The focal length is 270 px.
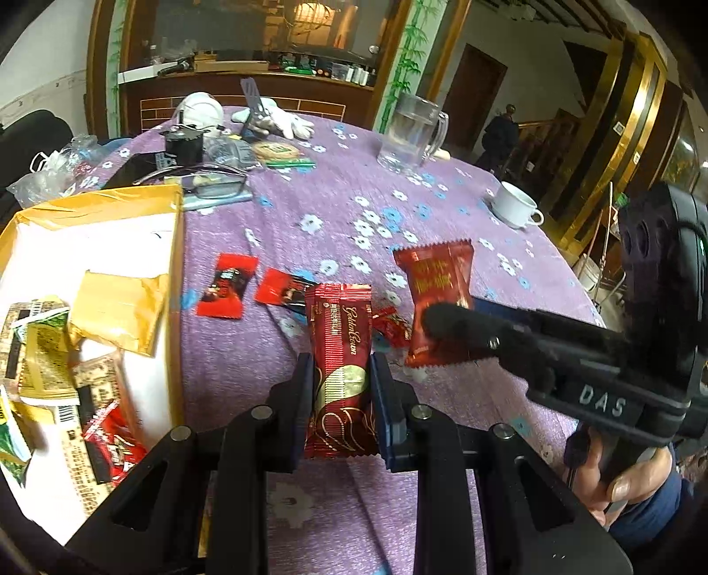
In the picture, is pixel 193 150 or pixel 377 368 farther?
pixel 193 150

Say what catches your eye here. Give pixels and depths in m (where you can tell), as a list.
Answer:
- packet [436, 283]: 0.144 m
- yellow-rimmed box [175, 247]: 0.172 m
- white cup [513, 205]: 0.418 m
- purple flowered tablecloth [309, 194]: 0.322 m
- glass mug [409, 132]
- black reel [183, 144]: 0.278 m

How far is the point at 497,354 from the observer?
0.106 meters

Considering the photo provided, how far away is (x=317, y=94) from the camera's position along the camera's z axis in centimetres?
93.3

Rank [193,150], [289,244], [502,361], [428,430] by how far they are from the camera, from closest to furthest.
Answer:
[428,430], [502,361], [289,244], [193,150]

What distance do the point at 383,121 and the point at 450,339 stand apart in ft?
4.633

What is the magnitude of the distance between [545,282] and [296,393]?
1.402 feet

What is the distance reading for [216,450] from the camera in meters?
0.066

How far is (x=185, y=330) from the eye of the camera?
16.9 cm

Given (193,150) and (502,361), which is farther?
(193,150)

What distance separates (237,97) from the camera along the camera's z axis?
864mm

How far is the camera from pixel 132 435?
98mm

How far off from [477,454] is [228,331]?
0.167 meters

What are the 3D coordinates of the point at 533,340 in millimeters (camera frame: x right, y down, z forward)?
(77, 20, 87)

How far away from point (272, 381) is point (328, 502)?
0.273 feet

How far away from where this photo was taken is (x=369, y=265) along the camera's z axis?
10.19 inches

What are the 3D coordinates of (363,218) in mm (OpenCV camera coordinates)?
(27, -84, 315)

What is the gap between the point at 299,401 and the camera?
0.286 ft
